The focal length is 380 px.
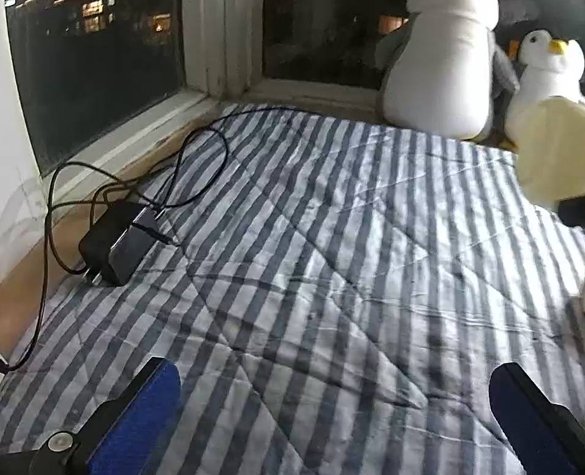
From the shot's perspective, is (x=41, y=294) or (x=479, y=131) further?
(x=479, y=131)

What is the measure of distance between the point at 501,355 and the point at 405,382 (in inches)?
3.13

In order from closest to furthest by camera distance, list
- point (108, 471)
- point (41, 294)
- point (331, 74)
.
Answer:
point (108, 471) < point (41, 294) < point (331, 74)

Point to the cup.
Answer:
(579, 158)

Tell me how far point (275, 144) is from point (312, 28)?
0.317 meters

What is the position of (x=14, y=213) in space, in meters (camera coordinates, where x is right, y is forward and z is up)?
(-0.296, 0.319, 0.028)

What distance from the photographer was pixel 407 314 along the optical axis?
268 mm

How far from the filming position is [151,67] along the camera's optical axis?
57.0 centimetres

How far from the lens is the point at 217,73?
66.4cm

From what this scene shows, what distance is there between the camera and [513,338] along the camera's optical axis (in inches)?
9.61

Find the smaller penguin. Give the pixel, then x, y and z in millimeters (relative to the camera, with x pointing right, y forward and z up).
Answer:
(548,75), at (378, 435, 252)

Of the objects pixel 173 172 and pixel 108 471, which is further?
pixel 173 172

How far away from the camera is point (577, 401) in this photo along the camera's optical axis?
0.191 metres

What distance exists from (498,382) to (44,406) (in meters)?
0.270

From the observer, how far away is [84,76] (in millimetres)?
437

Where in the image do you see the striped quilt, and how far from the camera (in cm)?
[309,299], 28.2 cm

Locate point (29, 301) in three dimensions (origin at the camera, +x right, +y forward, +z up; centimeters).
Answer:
(-24.7, 28.4, -5.6)

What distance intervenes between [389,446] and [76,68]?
1.801ft

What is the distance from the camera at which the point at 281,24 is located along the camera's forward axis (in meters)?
0.649

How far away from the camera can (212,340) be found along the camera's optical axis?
0.830 ft
